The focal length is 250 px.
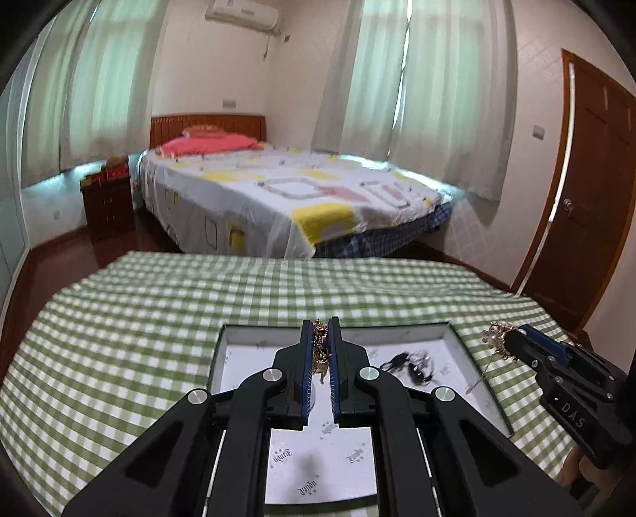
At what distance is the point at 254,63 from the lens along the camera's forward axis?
197.8 cm

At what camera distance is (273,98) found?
2.275m

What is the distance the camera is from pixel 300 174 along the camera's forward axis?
3.371ft

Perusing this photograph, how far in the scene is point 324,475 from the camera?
6.51 inches

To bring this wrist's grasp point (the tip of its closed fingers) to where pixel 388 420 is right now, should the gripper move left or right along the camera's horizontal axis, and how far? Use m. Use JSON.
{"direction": "right", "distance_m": 0.018}

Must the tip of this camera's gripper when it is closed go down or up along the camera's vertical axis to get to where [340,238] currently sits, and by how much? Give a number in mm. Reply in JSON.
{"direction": "up", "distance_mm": 113}

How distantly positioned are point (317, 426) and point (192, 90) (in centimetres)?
271.0

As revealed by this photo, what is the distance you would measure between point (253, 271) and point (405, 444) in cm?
43.8

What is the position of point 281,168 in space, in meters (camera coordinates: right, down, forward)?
(-0.199, -0.487, 1.132)

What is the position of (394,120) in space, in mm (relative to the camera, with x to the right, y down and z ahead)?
(561, -1122, 1583)

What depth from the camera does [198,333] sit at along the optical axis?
0.297 m

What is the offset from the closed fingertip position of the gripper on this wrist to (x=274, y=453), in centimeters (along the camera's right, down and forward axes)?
(-4.4, 14.5, 5.0)

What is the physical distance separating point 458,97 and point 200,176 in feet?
5.299

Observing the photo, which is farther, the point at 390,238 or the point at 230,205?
the point at 390,238

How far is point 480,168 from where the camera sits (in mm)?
1260

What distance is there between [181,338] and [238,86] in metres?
2.786

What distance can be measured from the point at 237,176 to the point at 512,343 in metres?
0.931

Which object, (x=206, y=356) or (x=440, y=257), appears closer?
(x=206, y=356)

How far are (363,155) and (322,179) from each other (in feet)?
3.262

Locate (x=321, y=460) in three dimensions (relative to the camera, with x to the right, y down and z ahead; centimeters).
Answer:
(0.0, 18.7, 18.0)

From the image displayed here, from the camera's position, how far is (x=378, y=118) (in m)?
1.579

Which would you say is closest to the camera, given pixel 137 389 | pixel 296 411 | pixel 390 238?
pixel 296 411

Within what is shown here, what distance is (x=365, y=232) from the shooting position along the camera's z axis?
0.765 m

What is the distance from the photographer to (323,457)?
0.183 m

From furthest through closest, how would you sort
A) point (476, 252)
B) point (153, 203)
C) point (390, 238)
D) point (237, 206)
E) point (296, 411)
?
point (476, 252)
point (153, 203)
point (390, 238)
point (237, 206)
point (296, 411)

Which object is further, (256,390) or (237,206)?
(237,206)

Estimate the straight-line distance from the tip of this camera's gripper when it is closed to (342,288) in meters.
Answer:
0.300
